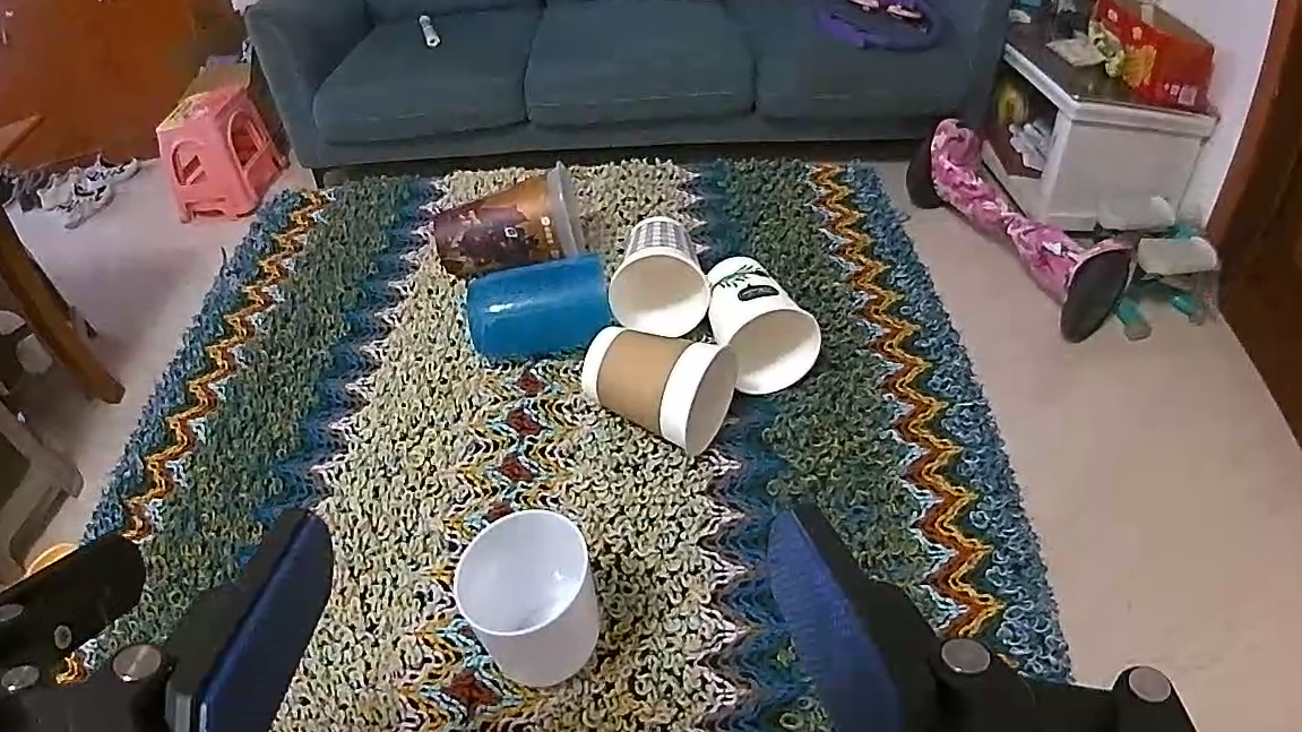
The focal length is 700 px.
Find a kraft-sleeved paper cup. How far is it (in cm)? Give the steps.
Position in the image: (671, 386)
Edges: (635, 423), (680, 339)
Span in the image = √((680 − 635)² + (423 − 339)²) = 95 px
Actual span ≈ 5.8 cm
Distance from the camera = focal length × actual span ÷ span in the image = 700 × 5.8 ÷ 95 = 42.7 cm
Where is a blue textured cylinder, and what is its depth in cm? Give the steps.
Position in the image: (540, 309)
Edges: (468, 323), (606, 297)
Span in the image = √((606 − 468)² + (323 − 297)²) = 140 px
Actual span ≈ 9.9 cm
Distance from the camera = focal length × actual span ÷ span in the image = 700 × 9.9 ÷ 140 = 49.5 cm
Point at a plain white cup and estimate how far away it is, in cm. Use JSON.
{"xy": [527, 600], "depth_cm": 29.2}
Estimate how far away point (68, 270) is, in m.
1.964
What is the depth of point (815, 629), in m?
0.094
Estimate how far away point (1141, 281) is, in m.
1.221
